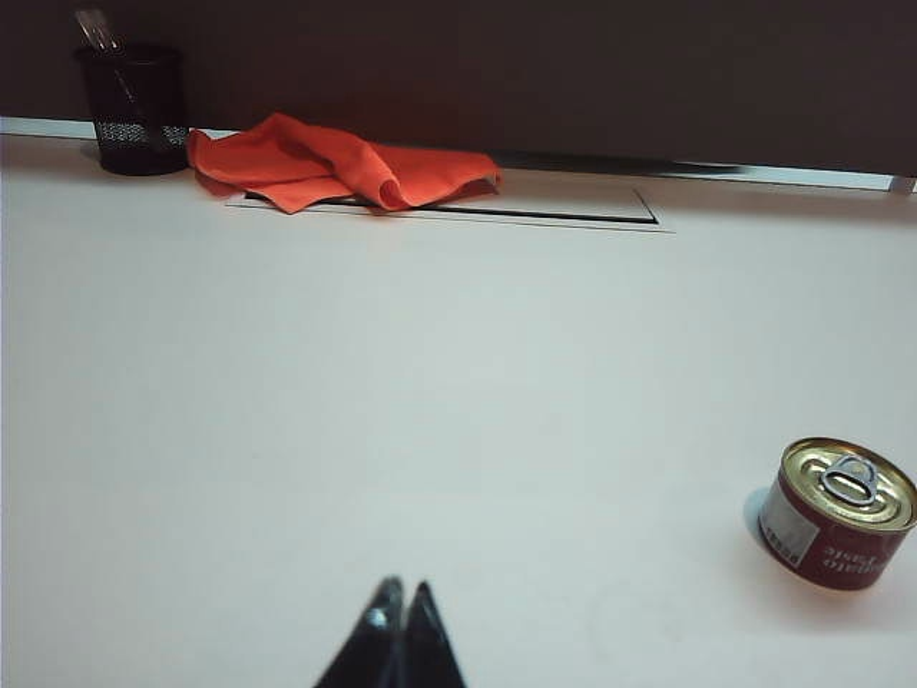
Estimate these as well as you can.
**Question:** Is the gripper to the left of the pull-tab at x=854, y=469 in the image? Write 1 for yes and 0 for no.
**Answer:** 1

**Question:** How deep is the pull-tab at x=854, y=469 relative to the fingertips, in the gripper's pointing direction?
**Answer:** 158 mm

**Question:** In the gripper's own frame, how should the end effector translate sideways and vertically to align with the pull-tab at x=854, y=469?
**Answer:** right by 173 mm, down by 104 mm

